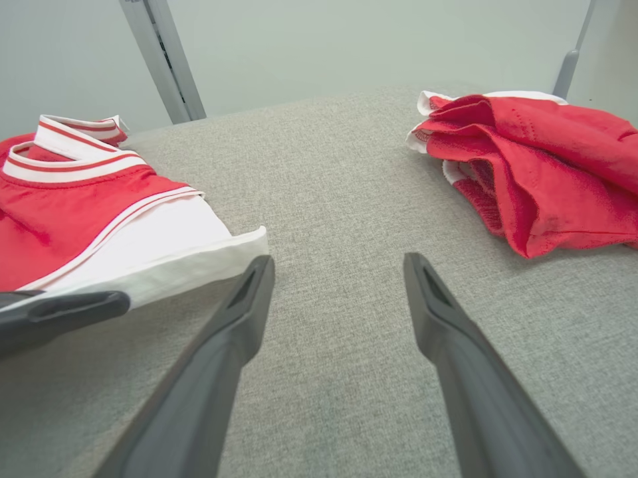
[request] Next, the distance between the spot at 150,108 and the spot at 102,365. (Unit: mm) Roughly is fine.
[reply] 657 millimetres
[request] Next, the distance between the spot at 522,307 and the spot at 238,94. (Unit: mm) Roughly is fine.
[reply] 708 millimetres
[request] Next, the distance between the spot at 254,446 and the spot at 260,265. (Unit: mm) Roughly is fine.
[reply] 89 millimetres
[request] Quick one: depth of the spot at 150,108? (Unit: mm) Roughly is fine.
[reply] 677 millimetres
